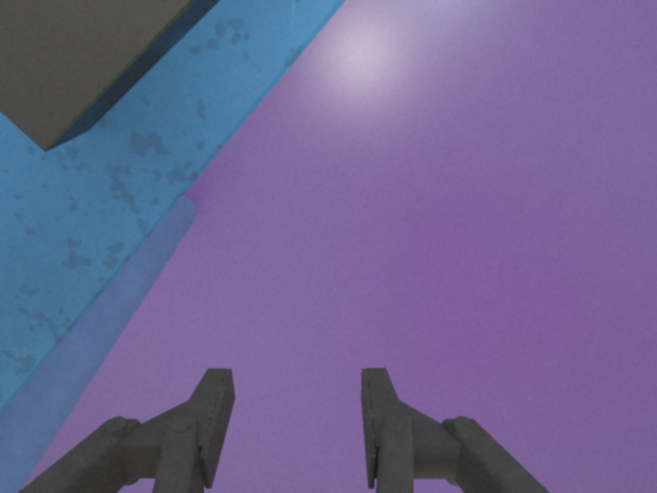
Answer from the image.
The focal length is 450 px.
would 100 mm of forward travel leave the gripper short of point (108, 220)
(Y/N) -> N
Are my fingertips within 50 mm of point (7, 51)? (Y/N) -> N
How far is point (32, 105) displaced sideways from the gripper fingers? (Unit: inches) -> Left: 3.4 in
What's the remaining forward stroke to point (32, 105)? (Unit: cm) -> 5.3 cm
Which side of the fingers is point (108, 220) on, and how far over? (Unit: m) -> Left: 0.089 m
